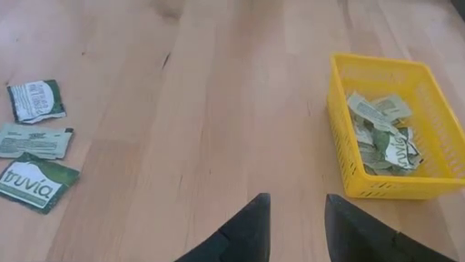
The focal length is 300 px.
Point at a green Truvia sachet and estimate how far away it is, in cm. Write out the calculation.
Position in the image: (35, 180)
Edge pixels: (24, 204), (42, 159)
Apparent size = √((42 - 24)² + (204 - 159)²) = 48 px
Physical size ≈ 3.8 cm
Depth = focal length × physical size / apparent size = 300 × 3.8 / 48 = 23.8 cm
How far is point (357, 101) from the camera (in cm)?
32.5
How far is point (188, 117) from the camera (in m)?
0.295
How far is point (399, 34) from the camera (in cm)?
46.1
